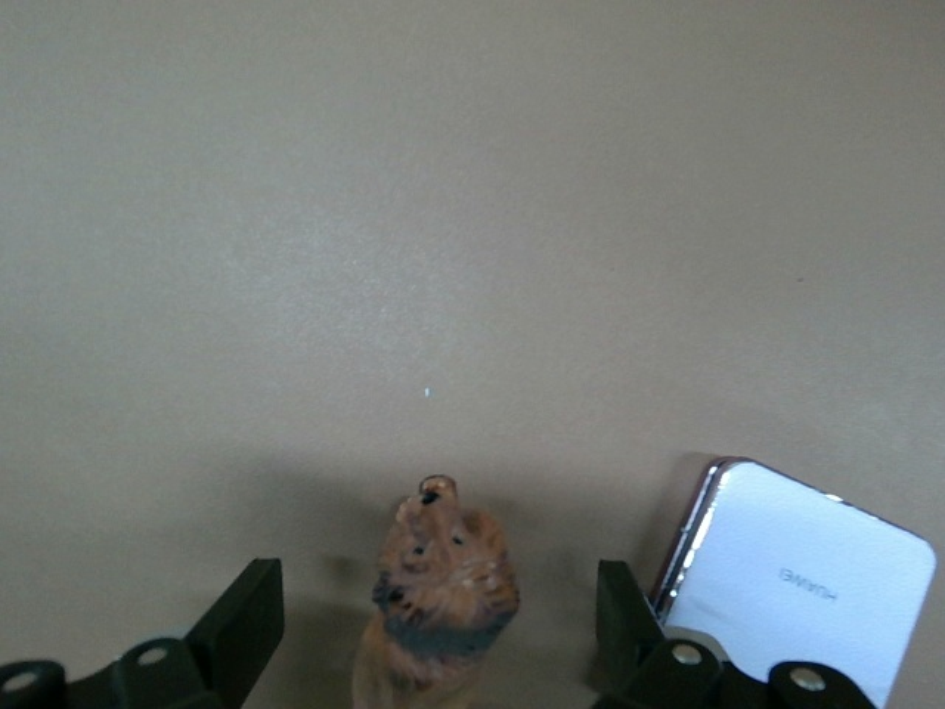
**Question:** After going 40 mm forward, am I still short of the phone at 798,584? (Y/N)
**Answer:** N

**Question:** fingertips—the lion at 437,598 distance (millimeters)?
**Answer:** 47 mm in a straight line.

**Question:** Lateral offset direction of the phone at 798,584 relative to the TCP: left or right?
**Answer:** I'd say right.

